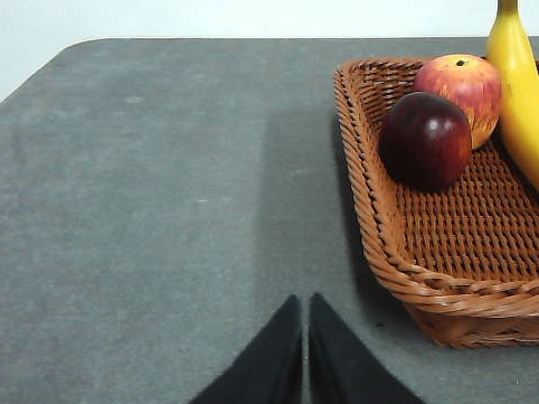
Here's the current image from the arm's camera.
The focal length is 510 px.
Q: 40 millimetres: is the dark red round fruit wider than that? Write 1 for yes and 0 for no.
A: 1
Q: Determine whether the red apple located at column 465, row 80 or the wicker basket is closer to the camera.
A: Of the two, the red apple located at column 465, row 80 and the wicker basket, the one nearest the camera is the wicker basket.
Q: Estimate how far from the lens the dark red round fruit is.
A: The range from the camera to the dark red round fruit is 332 millimetres.
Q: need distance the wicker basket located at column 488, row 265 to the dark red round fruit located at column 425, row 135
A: As the crow flies, the wicker basket located at column 488, row 265 to the dark red round fruit located at column 425, row 135 is 91 millimetres.
